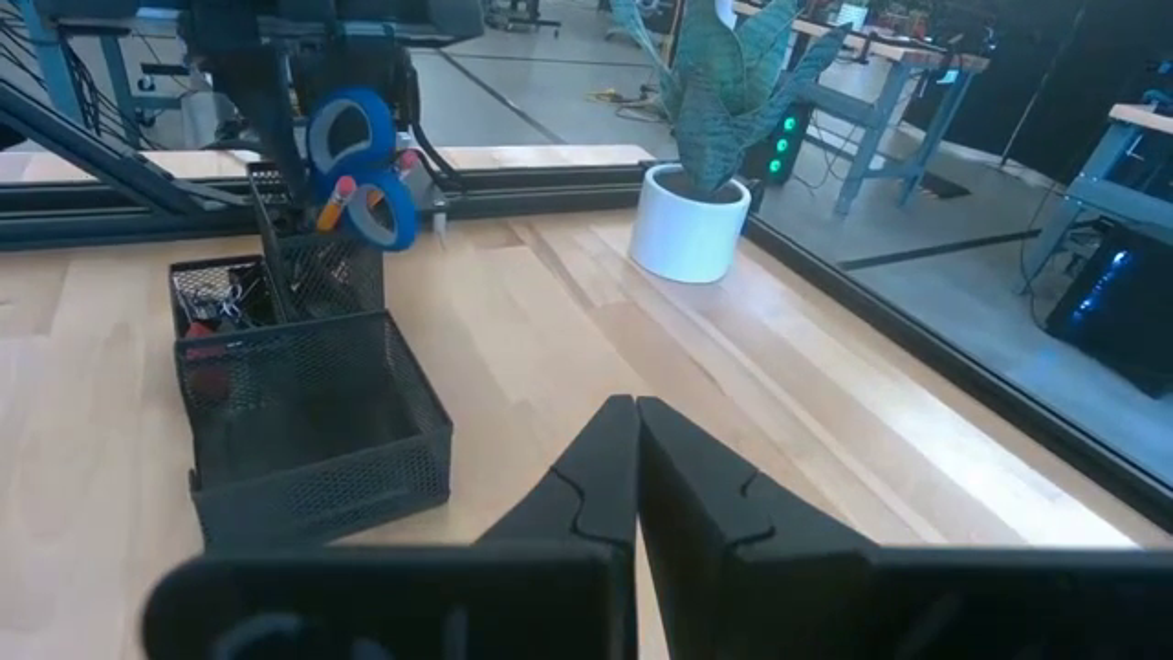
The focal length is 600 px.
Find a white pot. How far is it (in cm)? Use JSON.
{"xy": [686, 235], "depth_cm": 50.7}
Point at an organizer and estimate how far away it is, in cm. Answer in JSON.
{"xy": [316, 411], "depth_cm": 33.0}
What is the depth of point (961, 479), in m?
0.38
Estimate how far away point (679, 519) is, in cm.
7.4
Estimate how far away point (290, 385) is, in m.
0.33
